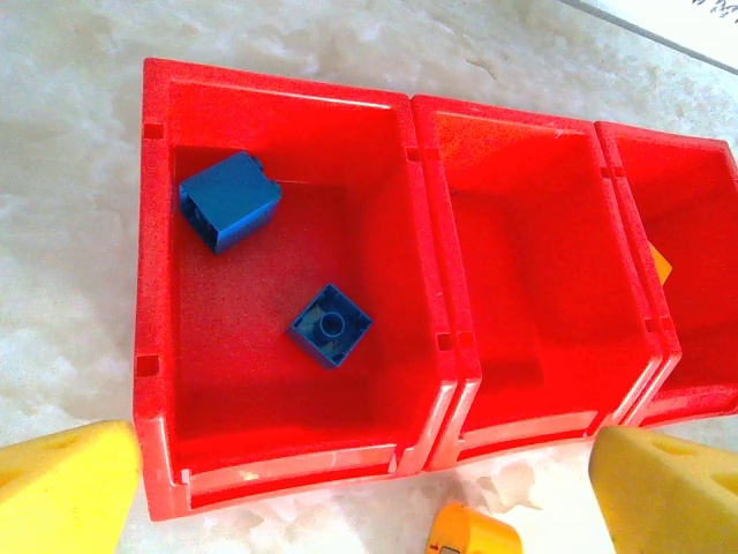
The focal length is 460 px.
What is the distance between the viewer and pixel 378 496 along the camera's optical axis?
238mm

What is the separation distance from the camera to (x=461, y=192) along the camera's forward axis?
310mm

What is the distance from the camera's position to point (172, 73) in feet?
0.600

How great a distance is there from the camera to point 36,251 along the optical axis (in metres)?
0.219

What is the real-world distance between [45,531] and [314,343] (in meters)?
0.172

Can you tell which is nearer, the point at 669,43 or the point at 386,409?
the point at 386,409

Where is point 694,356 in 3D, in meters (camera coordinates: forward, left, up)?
(0.319, -0.237, -0.053)

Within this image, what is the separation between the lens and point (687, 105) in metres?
0.448

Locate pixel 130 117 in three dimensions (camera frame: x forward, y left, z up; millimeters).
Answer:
(254, 130, 92)

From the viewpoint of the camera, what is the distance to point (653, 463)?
2.97 inches

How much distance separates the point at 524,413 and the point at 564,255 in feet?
0.338

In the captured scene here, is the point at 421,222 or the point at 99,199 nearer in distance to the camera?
the point at 421,222

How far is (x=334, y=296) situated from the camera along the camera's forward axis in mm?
239

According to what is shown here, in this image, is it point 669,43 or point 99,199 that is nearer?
point 99,199

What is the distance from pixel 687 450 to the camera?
7.7 centimetres

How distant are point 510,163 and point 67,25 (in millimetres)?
272

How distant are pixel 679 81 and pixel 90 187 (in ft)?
1.764

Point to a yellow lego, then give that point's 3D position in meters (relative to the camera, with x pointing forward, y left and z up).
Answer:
[473,533], at (0.213, -0.053, -0.119)
